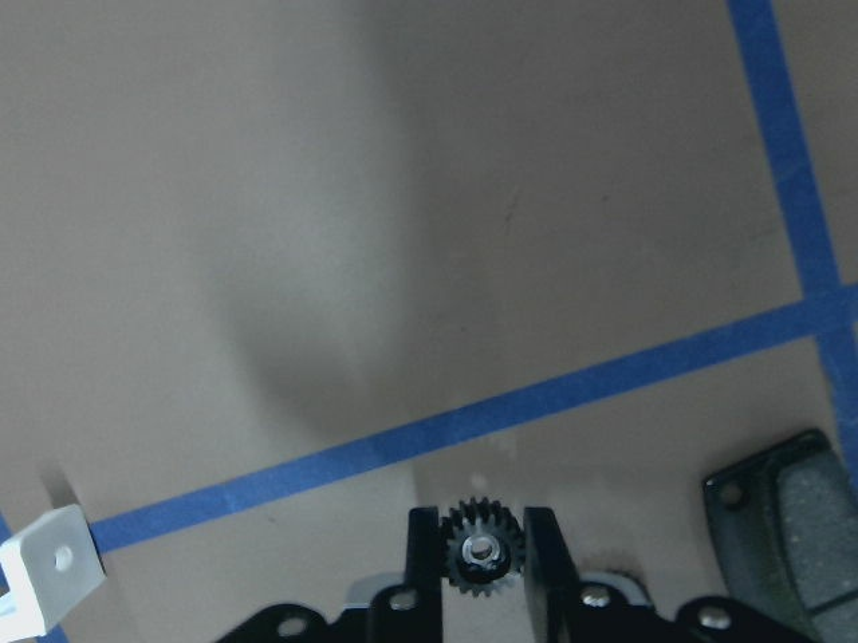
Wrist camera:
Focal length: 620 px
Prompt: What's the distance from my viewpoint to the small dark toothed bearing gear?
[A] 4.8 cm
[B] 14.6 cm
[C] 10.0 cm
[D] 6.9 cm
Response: B

